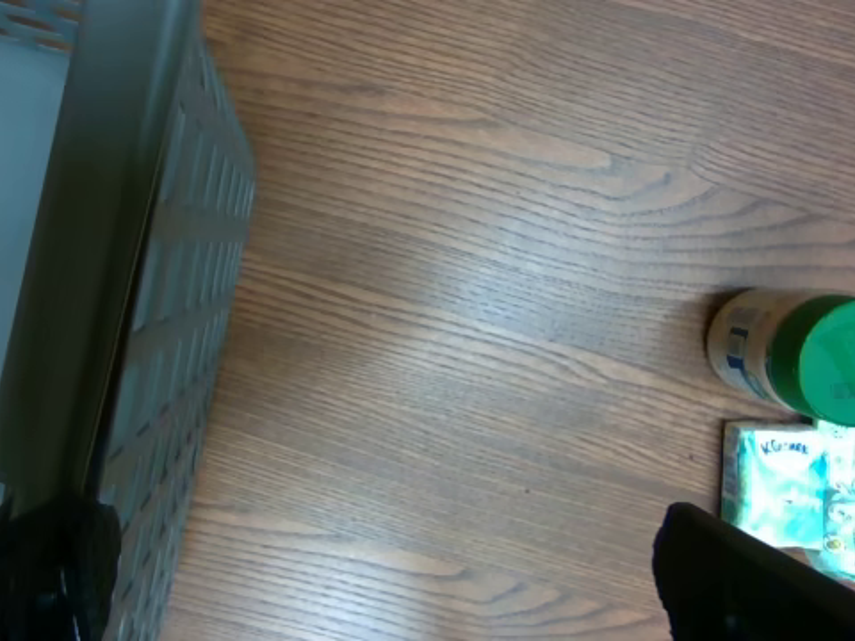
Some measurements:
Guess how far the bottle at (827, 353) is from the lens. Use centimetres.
~28.5 cm

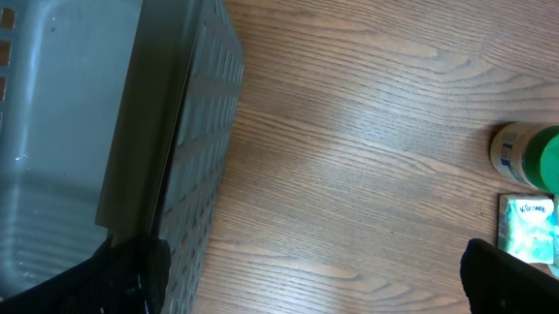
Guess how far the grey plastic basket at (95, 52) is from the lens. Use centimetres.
~35.0 cm

